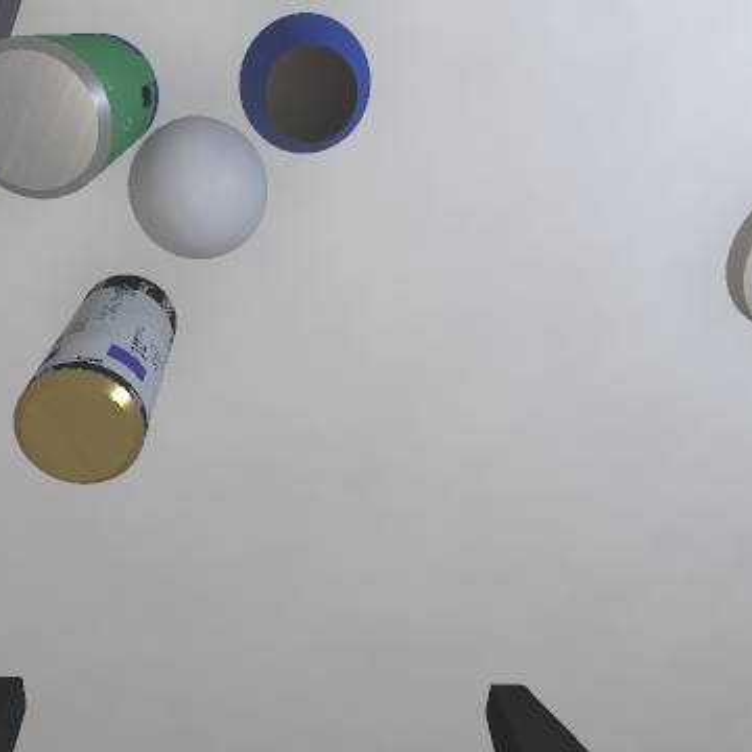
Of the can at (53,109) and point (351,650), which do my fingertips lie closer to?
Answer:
can at (53,109)
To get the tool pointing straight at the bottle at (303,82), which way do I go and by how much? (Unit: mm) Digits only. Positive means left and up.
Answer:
[-13, 88]
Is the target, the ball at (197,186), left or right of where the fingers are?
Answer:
left
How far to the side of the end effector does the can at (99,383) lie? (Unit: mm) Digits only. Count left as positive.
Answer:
65
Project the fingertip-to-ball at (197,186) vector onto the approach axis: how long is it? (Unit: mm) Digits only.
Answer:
238
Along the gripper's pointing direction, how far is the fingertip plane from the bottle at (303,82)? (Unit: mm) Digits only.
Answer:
165
